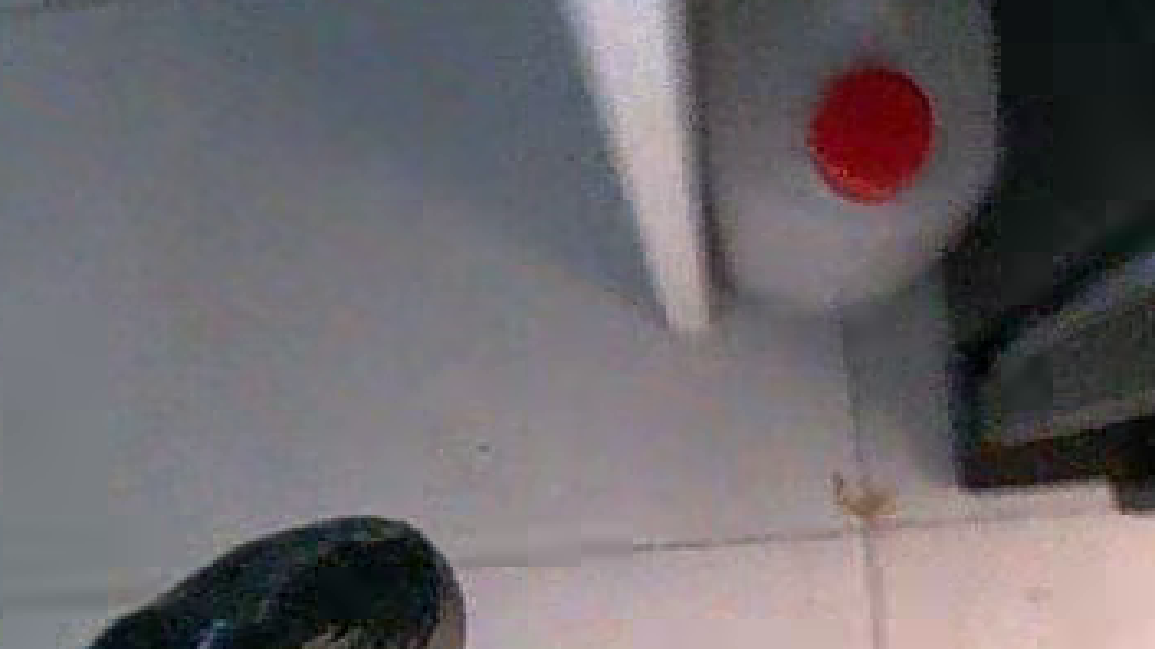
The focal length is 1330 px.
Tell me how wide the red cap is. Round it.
4 centimeters.
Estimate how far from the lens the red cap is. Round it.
45 centimeters.
